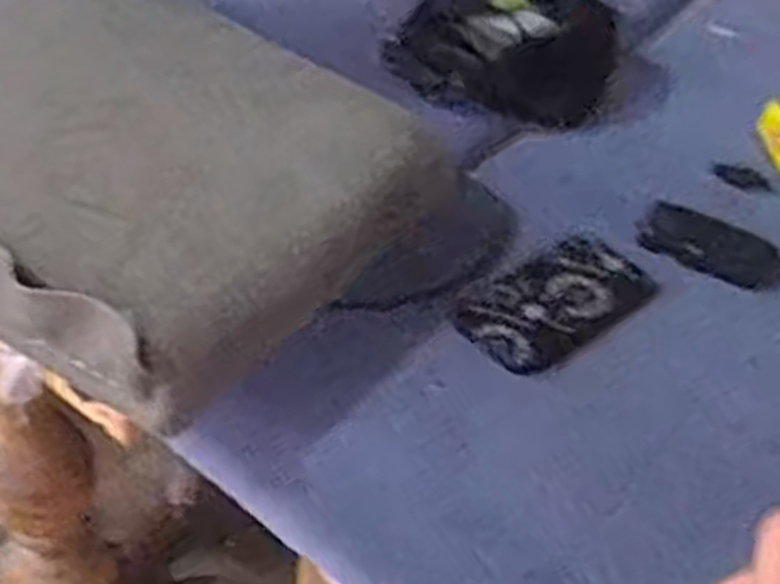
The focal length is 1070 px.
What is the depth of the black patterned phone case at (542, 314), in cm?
82.8
